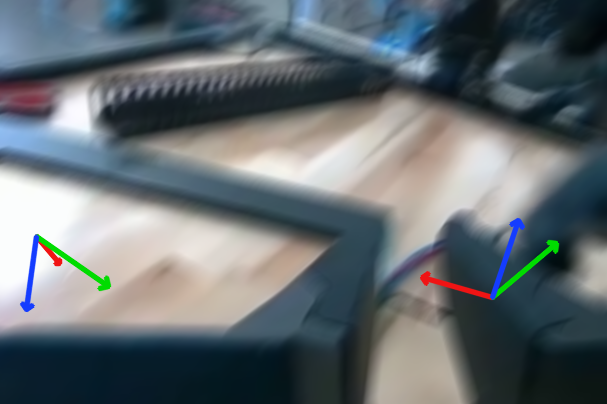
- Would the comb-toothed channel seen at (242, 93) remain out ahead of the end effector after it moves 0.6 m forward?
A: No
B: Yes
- A
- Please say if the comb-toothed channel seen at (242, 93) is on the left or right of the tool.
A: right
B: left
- B
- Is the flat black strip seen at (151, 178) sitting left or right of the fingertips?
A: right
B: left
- B
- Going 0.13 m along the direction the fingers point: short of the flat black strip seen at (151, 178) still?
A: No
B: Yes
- B
